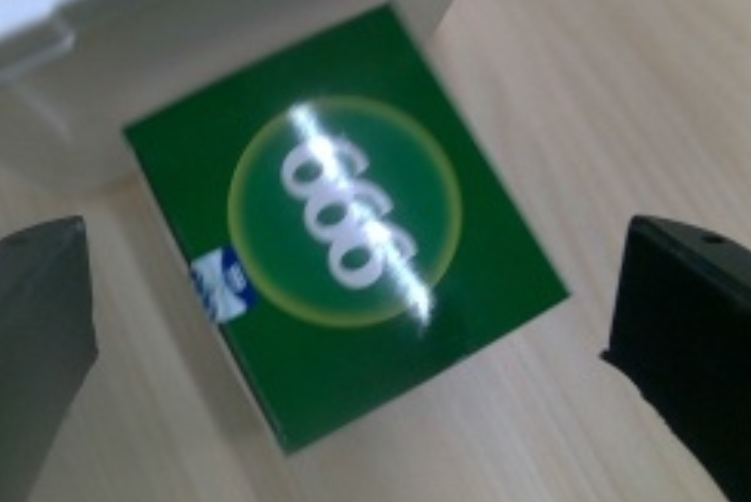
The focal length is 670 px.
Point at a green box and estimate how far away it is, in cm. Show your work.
Location: (370, 266)
Edges: (259, 66), (428, 377)
Size in pixels = √((428 - 259)² + (377 - 66)²) = 354 px
Physical size ≈ 8.0 cm
Depth = focal length · physical size / size in pixels = 670 · 8.0 / 354 = 15.1 cm
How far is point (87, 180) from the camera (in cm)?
20.5
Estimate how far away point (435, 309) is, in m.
0.15
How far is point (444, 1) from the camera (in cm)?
19.1
